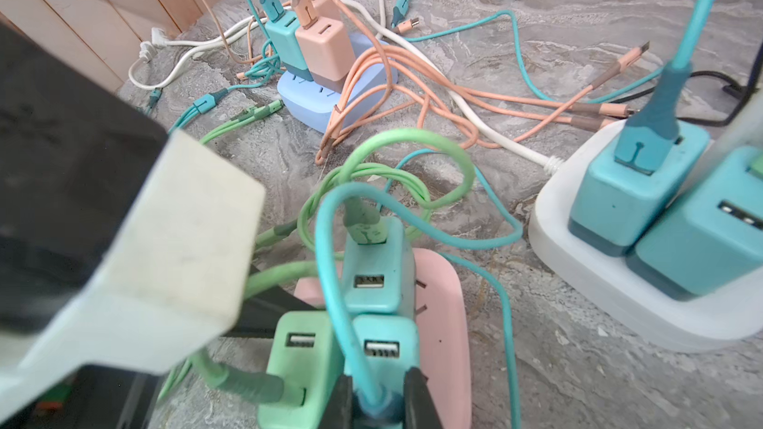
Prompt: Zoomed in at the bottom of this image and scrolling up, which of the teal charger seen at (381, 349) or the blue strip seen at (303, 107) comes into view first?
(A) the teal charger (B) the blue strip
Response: A

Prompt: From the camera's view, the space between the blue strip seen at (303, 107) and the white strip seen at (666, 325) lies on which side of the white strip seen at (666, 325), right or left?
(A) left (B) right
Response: A

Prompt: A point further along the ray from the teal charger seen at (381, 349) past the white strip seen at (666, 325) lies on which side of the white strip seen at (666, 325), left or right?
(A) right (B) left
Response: A

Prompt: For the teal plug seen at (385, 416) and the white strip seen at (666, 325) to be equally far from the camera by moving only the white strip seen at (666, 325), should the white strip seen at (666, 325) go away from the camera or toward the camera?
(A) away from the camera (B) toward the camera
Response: B

